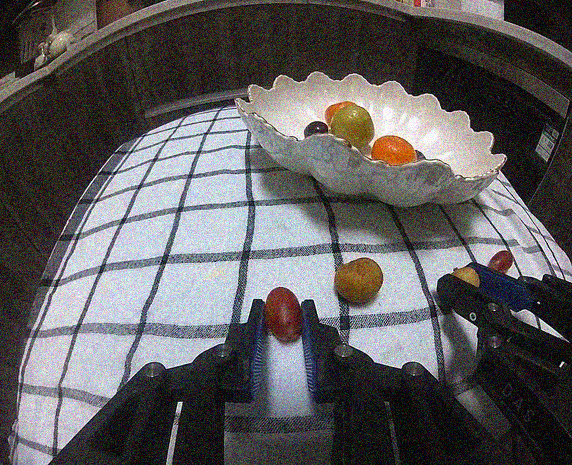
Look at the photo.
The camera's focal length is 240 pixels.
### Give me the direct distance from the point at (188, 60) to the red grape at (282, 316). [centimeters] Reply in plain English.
The point at (188, 60) and the red grape at (282, 316) are 81.6 cm apart.

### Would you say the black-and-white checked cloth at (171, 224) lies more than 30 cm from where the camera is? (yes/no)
No.

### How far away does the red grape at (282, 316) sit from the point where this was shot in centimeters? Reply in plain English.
From where the picture was taken, the red grape at (282, 316) is about 11.0 cm away.

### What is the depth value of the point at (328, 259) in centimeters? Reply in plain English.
Looking through the camera, the point at (328, 259) is about 15.3 cm away.

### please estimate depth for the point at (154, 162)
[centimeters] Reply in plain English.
The photo places the point at (154, 162) at a depth of 24.7 cm.

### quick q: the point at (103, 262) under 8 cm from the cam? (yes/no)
No.

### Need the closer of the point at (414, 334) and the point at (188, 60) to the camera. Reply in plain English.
In the depth comparison of the point at (414, 334) and the point at (188, 60), the closer one is the point at (414, 334).

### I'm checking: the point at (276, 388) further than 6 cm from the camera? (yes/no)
Yes.

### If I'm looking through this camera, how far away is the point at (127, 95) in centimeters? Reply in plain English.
The z-distance from the camera to the point at (127, 95) is 58.2 cm.

